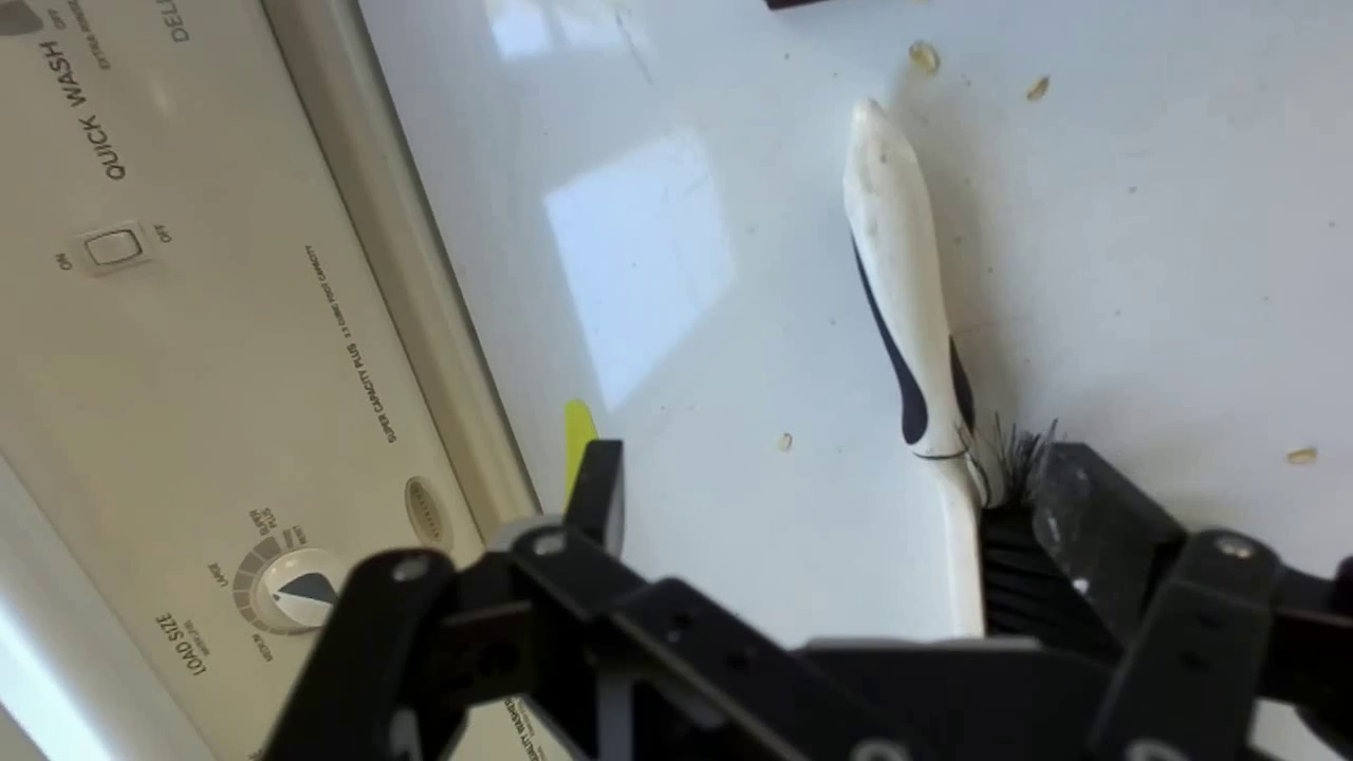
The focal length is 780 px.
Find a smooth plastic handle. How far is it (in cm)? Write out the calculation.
Location: (890, 218)
Endpoints: (864, 101), (945, 456)
Apparent span = √((945 - 864)² + (456 - 101)²) = 364 px
True span ≈ 12.1 cm
Distance = focal length · true span / apparent span = 780 · 12.1 / 364 = 25.9 cm
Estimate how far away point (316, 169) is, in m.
0.332
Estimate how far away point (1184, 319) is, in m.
0.244
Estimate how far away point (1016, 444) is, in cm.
28.6
